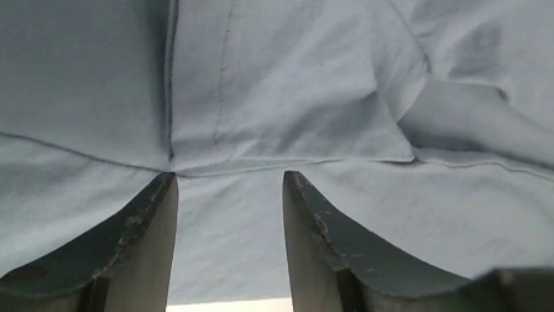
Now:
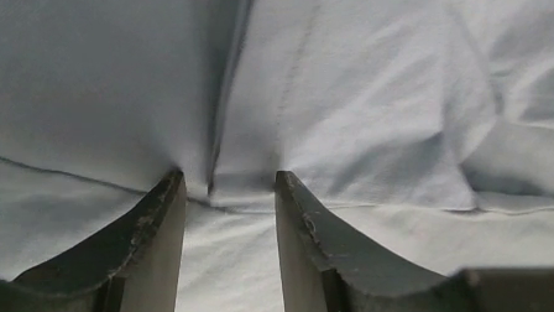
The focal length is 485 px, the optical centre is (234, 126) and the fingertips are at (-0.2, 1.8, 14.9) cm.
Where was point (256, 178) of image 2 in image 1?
[209, 141]
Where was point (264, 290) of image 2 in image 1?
[226, 247]
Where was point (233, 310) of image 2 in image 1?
[198, 267]
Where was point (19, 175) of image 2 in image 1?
out of view
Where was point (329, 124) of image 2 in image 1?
[268, 84]
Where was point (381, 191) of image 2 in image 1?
[325, 145]
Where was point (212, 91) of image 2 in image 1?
[157, 56]
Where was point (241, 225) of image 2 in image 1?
[199, 187]
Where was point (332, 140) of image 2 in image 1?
[273, 100]
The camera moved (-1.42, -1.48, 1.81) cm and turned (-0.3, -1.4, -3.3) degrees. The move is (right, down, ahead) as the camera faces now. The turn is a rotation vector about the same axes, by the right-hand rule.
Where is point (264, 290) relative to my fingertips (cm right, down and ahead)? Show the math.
In image 1: (226, 247)
Lens distortion: small
Corrected for the turn = (226, 247) rotated by (0.3, 1.4, 3.3) degrees = (231, 244)
Parallax in y = 244 - 290 = -46 px
Pixels from centre = 244 - 126 = 118 px
Depth = (focal length × move down - pixels from centre × move ahead) / parallax = (485 × (-1.48) - 118 × 1.81) / (-46) = (-717.8 - 213.58) / (-46) = -931.38 / (-46) = 20.2 cm
Right of the camera = (x - centre x) × depth / focal length = (264 - 234) × 20.2 / 485 = 1.2 cm
Down from the camera = (y - centre y) × depth / focal length = (290 - 126) × 20.2 / 485 = 6.8 cm
From the fingertips = (right, down, depth) - fingertips = (1.2, 6.8, 20.2) - (-0.2, 1.8, 14.9) = (1.4, 5.0, 5.3) cm
If I closed now, would that point be between the fingertips? no
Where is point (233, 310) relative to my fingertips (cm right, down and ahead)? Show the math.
In image 1: (198, 267)
Lens distortion: small
Corrected for the turn = (198, 267) rotated by (0.3, 1.4, 3.3) degrees = (202, 262)
Parallax in y = 262 - 310 = -48 px
Pixels from centre = 262 - 126 = 136 px
Depth = (focal length × move down - pixels from centre × move ahead) / parallax = (485 × (-1.48) - 136 × 1.81) / (-48) = (-717.8 - 246.16) / (-48) = -963.96 / (-48) = 20.1 cm
Right of the camera = (x - centre x) × depth / focal length = (233 - 234) × 20.1 / 485 = 0.0 cm
Down from the camera = (y - centre y) × depth / focal length = (310 - 126) × 20.1 / 485 = 7.6 cm
From the fingertips = (right, down, depth) - fingertips = (0.0, 7.6, 20.1) - (-0.2, 1.8, 14.9) = (0.2, 5.8, 5.2) cm
If I closed now, would that point be between the fingertips? no
